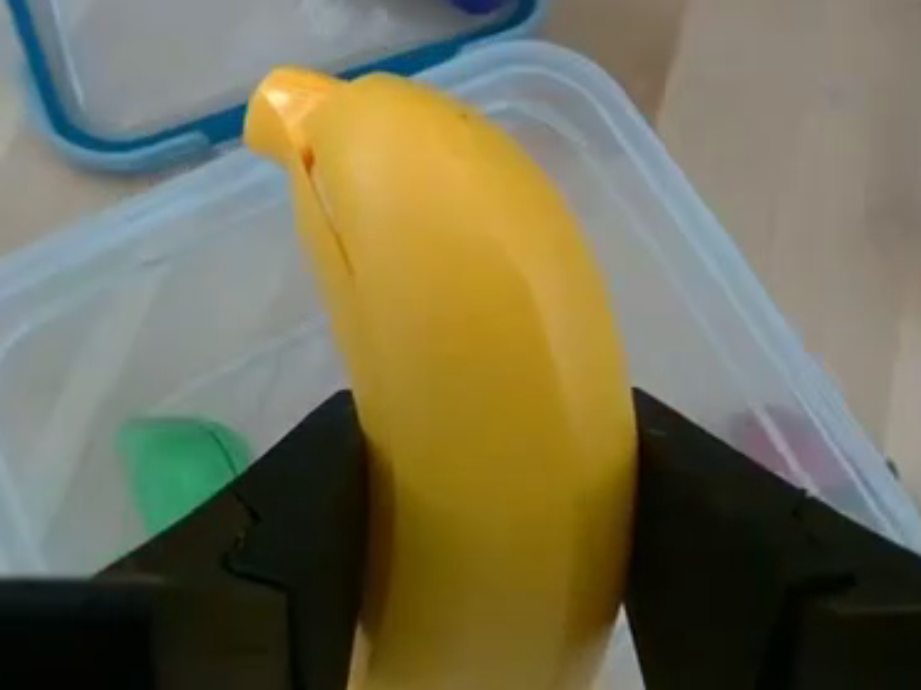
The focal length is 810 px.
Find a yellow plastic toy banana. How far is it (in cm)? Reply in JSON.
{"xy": [445, 244], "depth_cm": 7.8}
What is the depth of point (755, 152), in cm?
27.0
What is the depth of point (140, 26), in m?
0.253
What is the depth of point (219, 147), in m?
0.241
